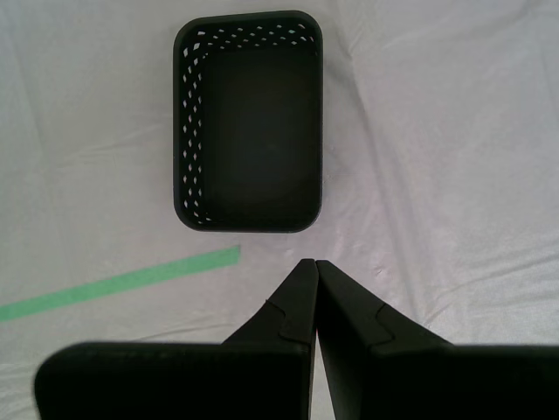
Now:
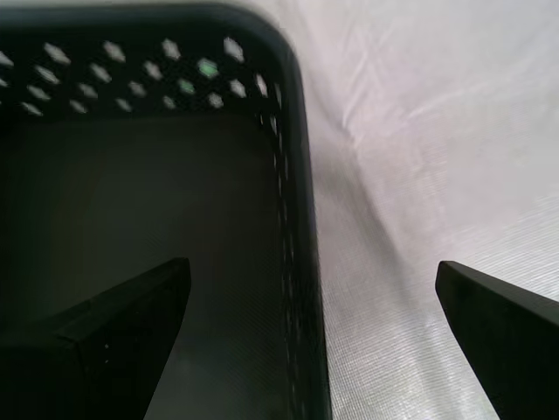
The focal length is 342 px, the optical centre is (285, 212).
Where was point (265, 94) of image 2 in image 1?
[313, 41]
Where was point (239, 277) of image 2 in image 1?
[300, 118]
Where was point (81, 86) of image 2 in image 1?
[244, 39]
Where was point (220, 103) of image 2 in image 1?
[295, 43]
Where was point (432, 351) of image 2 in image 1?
[375, 150]
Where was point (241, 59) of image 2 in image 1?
[304, 29]
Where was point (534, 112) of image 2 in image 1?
[443, 45]
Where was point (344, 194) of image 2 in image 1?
[346, 85]
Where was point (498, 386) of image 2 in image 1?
on the gripper
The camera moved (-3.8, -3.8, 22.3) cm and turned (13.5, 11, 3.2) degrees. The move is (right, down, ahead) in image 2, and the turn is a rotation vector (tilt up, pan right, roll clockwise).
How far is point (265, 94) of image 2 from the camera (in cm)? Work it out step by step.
In image 1: (313, 41)
Lens distortion: small
Corrected for the turn = (313, 41) rotated by (-13.5, -11, -3.2) degrees = (241, 133)
Shift in y = 133 - 94 = 39 px
Pixels from centre = 133 - 212 = -79 px
Depth = (focal length × move down - pixels from centre × move ahead) / shift = (342 × (-3.8) - (-79) × 22.3) / 39 = (-1299.6 - (-1761.7)) / 39 = 462.1 / 39 = 11.8 cm
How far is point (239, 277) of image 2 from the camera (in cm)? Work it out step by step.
In image 1: (300, 118)
Lens distortion: small
Corrected for the turn = (300, 118) rotated by (-13.5, -11, -3.2) degrees = (231, 202)
Shift in y = 202 - 277 = -75 px
Pixels from centre = 202 - 212 = -10 px
Depth = (focal length × move down - pixels from centre × move ahead) / shift = (342 × (-3.8) - (-10) × 22.3) / (-75) = (-1299.6 - (-223)) / (-75) = -1076.6 / (-75) = 14.4 cm
